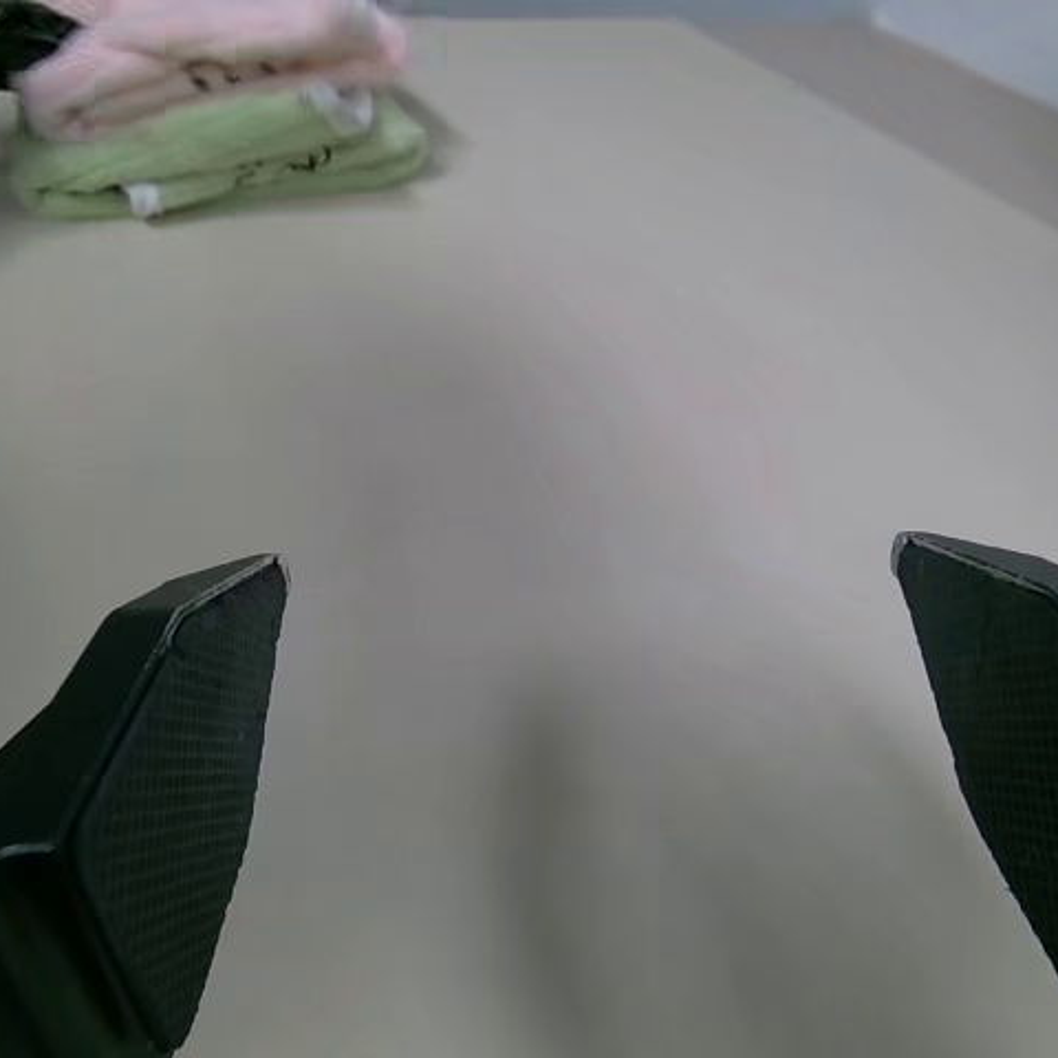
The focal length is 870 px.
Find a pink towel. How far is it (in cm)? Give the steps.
Pixel: (144, 56)
Opposite edges: (27, 70), (397, 70)
Size in the image = 397 - 27 = 370 px
Physical size ≈ 15.8 cm
Depth = focal length * physical size / size in the image = 870 * 15.8 / 370 = 37.2 cm
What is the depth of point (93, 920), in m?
0.058
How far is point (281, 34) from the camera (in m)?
0.374
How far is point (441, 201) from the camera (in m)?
0.413
